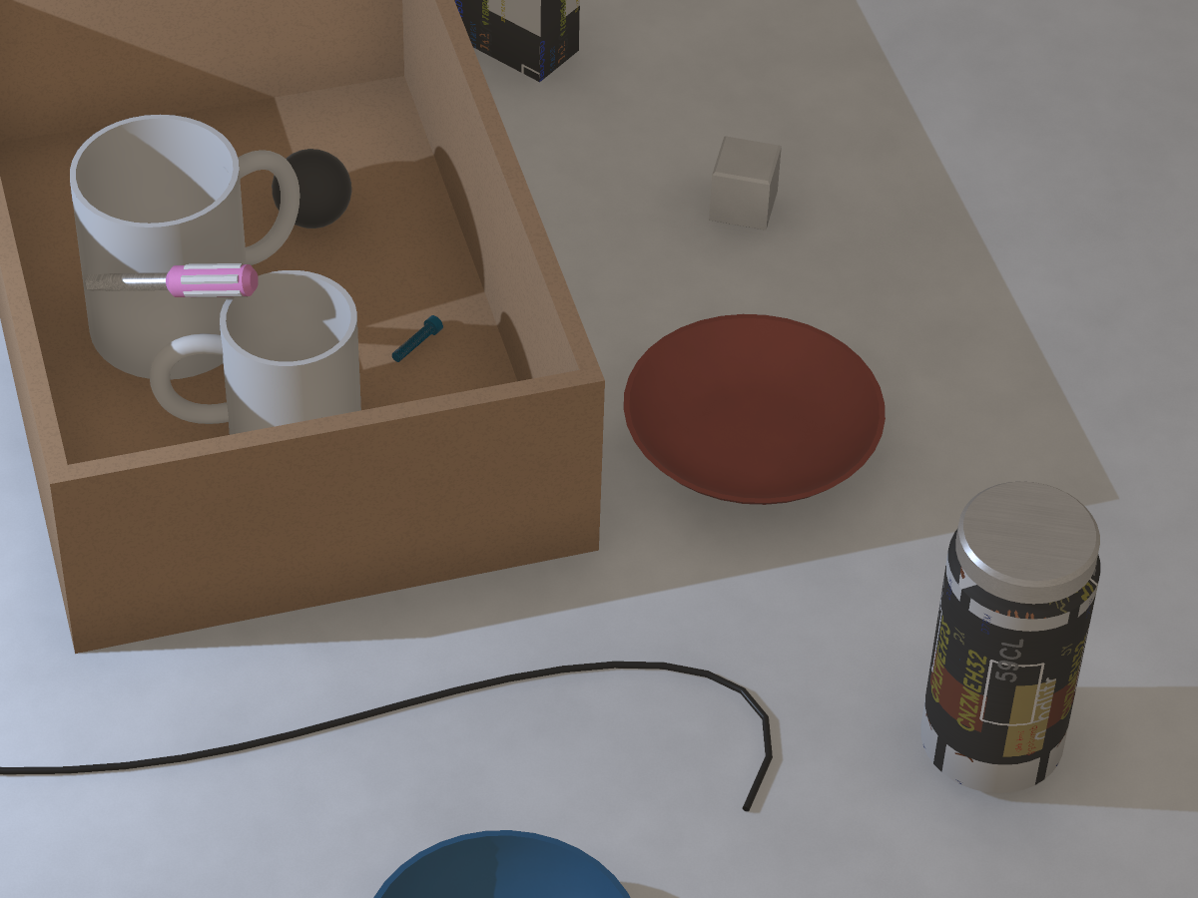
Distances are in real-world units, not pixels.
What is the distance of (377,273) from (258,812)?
0.357 metres

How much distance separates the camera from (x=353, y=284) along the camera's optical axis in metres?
1.712

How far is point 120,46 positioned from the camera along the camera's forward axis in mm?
1758

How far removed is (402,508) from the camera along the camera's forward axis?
1529 mm

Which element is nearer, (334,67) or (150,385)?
(150,385)

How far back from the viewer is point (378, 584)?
156.4 centimetres

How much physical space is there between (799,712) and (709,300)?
0.281m

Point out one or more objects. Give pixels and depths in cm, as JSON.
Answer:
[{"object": "mug", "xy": [274, 332], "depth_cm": 162.1}, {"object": "ball", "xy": [317, 188], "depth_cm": 171.0}]

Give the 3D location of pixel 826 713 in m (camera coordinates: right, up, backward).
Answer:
(0.107, -0.125, -1.524)

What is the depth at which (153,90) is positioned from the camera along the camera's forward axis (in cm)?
178.6

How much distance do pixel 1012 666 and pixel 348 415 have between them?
12.76 inches

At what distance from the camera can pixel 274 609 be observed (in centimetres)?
155.5

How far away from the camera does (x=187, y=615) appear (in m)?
1.541

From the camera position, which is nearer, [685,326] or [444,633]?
[444,633]

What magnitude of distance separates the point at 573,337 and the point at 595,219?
0.244 meters

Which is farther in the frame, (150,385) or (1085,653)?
(150,385)

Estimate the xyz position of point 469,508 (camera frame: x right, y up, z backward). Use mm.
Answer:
(-62, -28, -1542)

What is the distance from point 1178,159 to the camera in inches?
70.89
